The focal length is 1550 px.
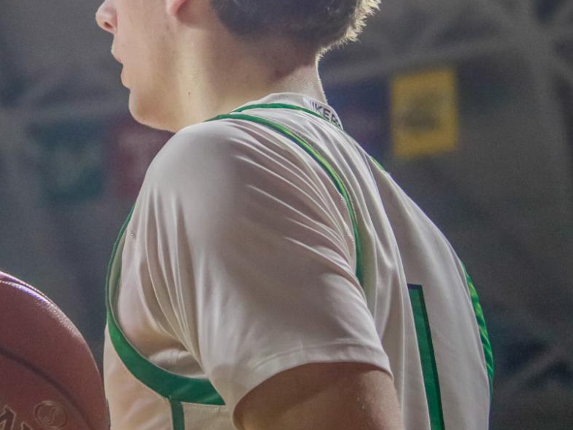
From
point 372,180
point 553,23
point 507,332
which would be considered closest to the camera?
point 372,180

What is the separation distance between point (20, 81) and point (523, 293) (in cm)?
431

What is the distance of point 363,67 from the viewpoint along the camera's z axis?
1108 cm

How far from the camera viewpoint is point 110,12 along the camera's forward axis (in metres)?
1.90

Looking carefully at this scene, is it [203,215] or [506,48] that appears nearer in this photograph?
[203,215]

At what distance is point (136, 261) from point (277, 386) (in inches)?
9.7

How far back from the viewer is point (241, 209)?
1421mm

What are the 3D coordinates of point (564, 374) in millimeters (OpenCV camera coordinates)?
(2222, 1279, 12648)

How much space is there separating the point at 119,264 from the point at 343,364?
0.35 m

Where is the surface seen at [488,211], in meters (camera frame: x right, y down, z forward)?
(1.55, -0.03, 12.06)

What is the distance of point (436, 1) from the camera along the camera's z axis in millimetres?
10864

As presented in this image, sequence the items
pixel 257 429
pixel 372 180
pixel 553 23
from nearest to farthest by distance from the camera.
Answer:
1. pixel 257 429
2. pixel 372 180
3. pixel 553 23

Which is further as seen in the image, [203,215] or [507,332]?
[507,332]

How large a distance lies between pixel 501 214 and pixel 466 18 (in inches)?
70.2

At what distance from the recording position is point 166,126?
1875mm

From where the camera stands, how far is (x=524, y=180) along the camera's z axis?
11.8 meters

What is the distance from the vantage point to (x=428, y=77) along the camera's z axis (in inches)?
434

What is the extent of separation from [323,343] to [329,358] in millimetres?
14

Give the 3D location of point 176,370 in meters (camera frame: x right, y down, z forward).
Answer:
(-0.11, 0.16, 1.58)

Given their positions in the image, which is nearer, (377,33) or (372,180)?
(372,180)

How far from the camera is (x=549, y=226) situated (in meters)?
12.0

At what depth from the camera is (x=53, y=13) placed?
11.7 meters

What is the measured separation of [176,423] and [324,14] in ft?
1.64
